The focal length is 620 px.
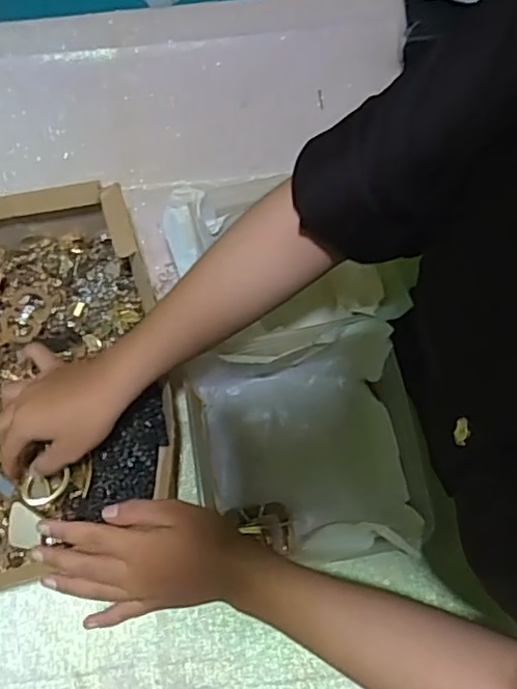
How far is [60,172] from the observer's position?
68.9 centimetres

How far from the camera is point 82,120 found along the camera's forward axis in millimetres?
704

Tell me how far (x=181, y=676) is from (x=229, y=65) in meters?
0.646

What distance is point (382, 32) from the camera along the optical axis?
725 mm

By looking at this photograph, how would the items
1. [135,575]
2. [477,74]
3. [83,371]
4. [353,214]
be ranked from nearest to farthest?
[477,74] → [353,214] → [135,575] → [83,371]

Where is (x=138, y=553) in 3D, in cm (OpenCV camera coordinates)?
(-8.5, 14.7, 43.0)

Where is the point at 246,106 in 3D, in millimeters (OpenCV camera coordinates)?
(-15, -278, 718)

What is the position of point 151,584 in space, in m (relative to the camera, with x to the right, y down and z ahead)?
(-0.077, 0.172, 0.436)

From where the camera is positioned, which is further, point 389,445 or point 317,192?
point 389,445

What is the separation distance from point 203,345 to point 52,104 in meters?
0.416

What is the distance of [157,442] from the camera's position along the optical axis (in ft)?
1.749

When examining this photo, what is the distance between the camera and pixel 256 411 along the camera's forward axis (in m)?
0.600

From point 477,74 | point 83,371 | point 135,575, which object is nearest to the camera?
point 477,74

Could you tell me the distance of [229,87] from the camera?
2.359 feet

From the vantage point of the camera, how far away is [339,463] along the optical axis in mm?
583

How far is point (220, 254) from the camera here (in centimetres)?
44.6

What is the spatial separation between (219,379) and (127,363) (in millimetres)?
162

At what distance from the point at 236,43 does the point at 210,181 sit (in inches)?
6.82

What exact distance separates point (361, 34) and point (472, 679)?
665mm

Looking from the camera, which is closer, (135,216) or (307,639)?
(307,639)

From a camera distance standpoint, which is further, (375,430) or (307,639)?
(375,430)

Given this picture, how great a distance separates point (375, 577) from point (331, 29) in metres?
0.606

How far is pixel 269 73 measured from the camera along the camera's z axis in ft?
2.363
